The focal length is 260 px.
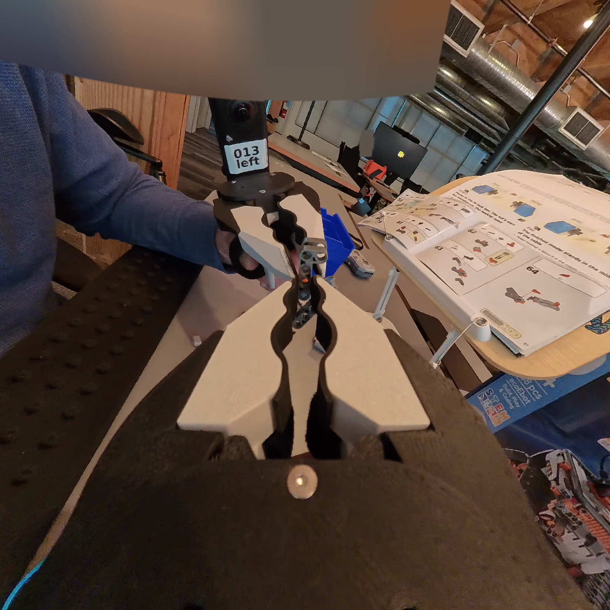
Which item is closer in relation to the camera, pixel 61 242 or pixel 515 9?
pixel 61 242

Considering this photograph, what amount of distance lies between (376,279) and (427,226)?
362 mm

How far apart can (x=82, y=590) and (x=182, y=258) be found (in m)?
0.38

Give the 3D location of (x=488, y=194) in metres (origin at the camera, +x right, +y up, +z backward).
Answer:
(0.303, 0.182, -0.423)

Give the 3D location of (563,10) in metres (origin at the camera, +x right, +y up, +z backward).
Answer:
(3.071, 3.497, -3.037)

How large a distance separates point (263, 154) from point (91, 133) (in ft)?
0.73

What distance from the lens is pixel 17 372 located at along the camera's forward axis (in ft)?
0.67

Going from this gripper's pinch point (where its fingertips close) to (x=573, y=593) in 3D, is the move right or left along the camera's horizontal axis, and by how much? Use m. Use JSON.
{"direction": "right", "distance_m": 0.042}

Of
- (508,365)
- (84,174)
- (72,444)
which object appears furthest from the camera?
(84,174)

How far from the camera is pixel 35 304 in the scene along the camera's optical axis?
0.840 feet

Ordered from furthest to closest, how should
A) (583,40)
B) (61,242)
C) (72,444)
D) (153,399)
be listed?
1. (583,40)
2. (61,242)
3. (72,444)
4. (153,399)

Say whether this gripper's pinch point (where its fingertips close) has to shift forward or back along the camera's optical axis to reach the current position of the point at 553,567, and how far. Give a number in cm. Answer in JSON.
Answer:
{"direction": "back", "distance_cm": 11.0}

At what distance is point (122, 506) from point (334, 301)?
0.09 meters

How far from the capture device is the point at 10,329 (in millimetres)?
236

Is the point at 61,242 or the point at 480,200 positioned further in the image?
the point at 61,242

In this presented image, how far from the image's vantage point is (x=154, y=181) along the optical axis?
37.8 centimetres

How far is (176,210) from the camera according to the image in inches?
13.46

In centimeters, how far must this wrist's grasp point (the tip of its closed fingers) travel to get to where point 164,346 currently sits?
23.0

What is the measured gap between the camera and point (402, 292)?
762 mm

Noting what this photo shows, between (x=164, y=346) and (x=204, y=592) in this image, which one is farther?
(x=164, y=346)

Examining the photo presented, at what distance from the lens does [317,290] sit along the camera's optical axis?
123 millimetres

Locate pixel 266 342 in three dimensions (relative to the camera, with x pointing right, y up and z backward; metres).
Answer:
(-0.013, -0.013, -0.088)

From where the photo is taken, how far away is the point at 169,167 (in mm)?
707

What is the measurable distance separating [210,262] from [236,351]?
291 mm

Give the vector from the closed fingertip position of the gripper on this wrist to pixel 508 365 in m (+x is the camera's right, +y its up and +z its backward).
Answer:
(0.220, -0.081, -0.124)

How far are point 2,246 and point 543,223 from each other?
0.60 m

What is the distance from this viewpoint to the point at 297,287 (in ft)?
0.43
